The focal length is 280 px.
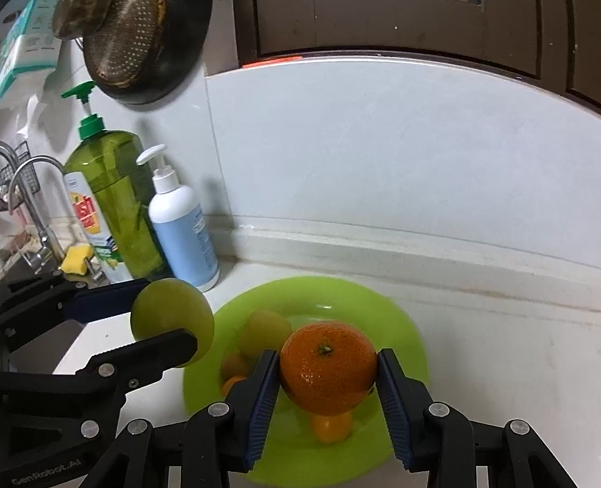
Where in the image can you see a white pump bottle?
(182, 230)

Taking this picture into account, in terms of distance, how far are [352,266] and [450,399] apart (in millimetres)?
191

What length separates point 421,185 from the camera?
0.269 metres

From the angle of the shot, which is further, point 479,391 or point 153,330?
point 479,391

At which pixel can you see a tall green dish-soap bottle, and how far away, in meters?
(112, 203), 0.265 meters

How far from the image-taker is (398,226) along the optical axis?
30.4 cm

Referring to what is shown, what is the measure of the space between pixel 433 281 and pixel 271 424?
0.786 feet

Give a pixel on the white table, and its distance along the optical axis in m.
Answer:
[530, 377], 0.189 m

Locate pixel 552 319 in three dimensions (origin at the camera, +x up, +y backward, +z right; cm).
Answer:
(-8.4, -23.8, 31.0)

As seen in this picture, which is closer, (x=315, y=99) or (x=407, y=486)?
(x=407, y=486)

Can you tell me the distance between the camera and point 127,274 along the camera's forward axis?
311 millimetres

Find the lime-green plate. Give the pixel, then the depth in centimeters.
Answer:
[396,326], 25.0 centimeters

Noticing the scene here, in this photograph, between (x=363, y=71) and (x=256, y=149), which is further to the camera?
(x=256, y=149)

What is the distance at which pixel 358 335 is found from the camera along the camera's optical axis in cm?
10.7

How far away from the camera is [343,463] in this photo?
15.4 centimetres

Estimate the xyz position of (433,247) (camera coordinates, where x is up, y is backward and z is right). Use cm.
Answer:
(-0.1, -29.8, 15.0)

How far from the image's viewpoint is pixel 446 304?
288 millimetres

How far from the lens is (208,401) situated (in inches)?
8.21

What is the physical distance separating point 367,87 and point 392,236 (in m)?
0.168

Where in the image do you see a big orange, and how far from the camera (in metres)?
(328, 368), 0.097 metres

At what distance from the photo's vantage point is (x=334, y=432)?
167 mm

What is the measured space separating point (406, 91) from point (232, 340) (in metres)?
0.291
